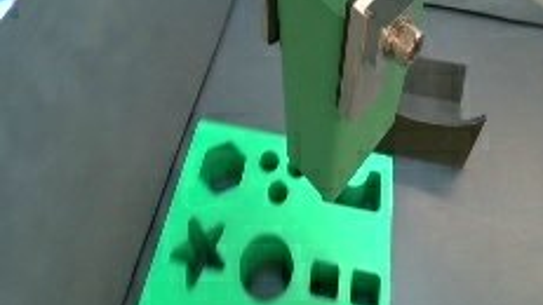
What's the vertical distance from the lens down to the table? About 0.391 m
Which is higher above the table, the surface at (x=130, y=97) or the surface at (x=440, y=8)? The surface at (x=130, y=97)
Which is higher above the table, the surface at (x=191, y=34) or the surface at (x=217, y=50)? The surface at (x=191, y=34)
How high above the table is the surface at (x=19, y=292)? About 0.084 m
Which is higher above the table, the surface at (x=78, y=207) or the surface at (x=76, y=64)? The surface at (x=76, y=64)
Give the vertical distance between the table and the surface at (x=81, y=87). About 0.114 m
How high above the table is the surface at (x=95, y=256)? About 0.042 m
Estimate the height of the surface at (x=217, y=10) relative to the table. About 0.018 m
